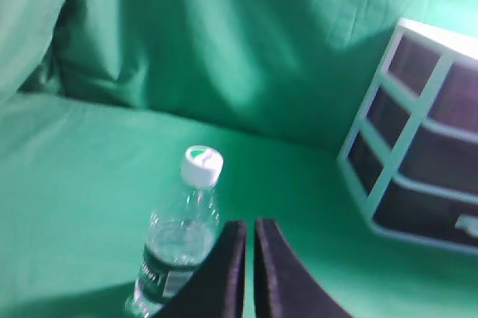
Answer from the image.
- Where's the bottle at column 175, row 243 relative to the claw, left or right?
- left
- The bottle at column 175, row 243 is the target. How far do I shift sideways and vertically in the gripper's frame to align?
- left: 6.3 cm, down: 12.3 cm
